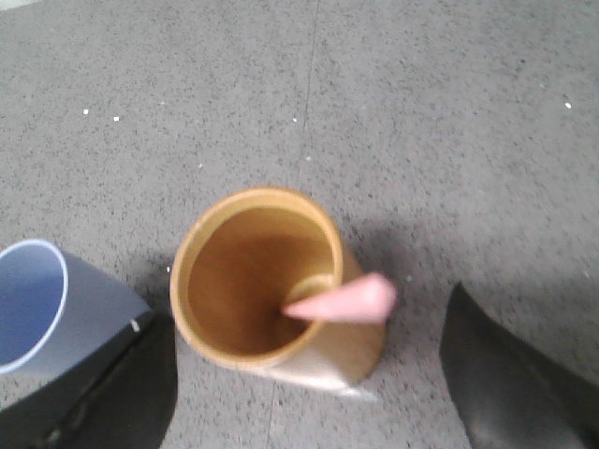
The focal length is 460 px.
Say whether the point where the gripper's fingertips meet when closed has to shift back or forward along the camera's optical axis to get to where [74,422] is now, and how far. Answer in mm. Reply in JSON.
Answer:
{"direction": "back", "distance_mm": 47}

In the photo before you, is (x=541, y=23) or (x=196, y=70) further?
(x=196, y=70)

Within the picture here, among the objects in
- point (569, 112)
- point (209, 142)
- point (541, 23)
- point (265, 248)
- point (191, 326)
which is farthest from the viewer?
point (209, 142)

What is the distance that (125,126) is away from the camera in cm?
46.7

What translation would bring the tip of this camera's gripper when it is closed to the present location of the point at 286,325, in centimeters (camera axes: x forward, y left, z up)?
(19.6, 1.0, -4.4)

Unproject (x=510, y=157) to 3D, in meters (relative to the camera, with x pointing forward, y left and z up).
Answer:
(0.325, -0.150, 0.039)

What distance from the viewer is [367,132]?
37.1 cm

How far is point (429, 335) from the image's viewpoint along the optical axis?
293mm

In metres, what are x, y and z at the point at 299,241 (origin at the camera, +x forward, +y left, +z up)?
(0.262, -0.001, -0.016)

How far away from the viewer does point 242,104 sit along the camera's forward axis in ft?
1.407

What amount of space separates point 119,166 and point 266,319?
24.2 centimetres

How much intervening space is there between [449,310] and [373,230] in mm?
225

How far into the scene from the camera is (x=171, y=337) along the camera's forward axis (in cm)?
11.4

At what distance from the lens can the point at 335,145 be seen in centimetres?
37.6

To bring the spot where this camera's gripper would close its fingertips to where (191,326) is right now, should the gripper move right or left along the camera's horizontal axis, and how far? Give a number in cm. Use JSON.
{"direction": "left", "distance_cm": 4.9}

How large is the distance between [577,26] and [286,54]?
0.781ft

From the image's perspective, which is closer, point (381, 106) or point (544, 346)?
point (544, 346)

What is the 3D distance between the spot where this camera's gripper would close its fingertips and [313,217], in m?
0.098

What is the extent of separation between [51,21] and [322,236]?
55.4 centimetres

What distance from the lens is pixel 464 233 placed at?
1.025 ft

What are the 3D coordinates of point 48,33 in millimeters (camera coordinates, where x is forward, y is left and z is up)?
(584, 312, 227)

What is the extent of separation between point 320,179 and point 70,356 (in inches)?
8.30

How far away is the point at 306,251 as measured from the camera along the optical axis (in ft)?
0.907

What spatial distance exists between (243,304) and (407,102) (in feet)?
0.701

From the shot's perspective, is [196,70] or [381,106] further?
[196,70]

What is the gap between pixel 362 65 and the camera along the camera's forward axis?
0.402 m

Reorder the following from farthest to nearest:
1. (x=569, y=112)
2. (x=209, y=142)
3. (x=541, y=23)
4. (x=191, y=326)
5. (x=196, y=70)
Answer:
(x=196, y=70)
(x=209, y=142)
(x=541, y=23)
(x=569, y=112)
(x=191, y=326)
